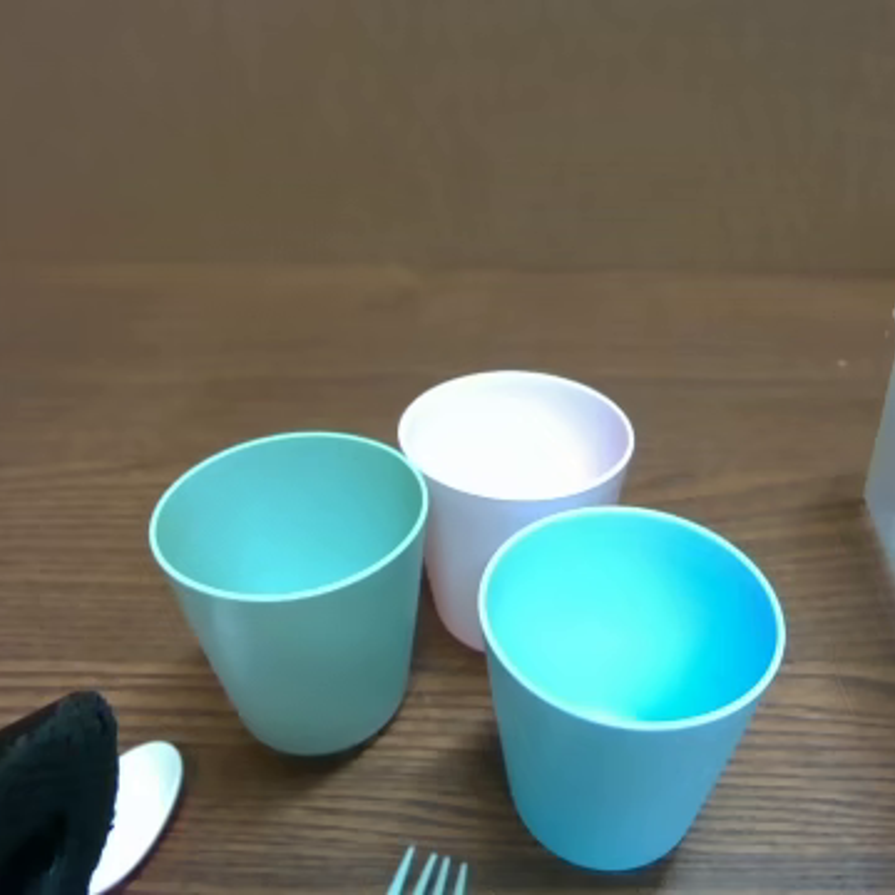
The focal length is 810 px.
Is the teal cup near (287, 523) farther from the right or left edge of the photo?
Right.
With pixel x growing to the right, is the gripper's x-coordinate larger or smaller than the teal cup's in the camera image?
Larger.
